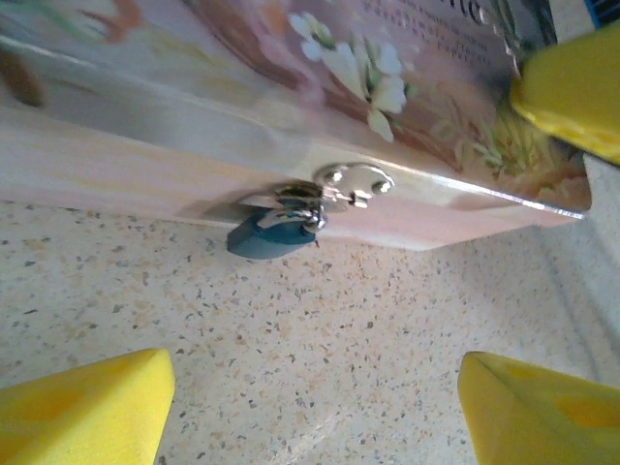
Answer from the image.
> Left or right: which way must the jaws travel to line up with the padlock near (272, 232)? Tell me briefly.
Measured against the claw, the padlock near (272, 232) lies left.
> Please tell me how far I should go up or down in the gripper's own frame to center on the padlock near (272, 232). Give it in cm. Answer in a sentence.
In the wrist view, the vertical jog that puts the tool tip in line with the padlock near (272, 232) is 1.4cm up.
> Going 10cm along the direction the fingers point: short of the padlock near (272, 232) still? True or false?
false
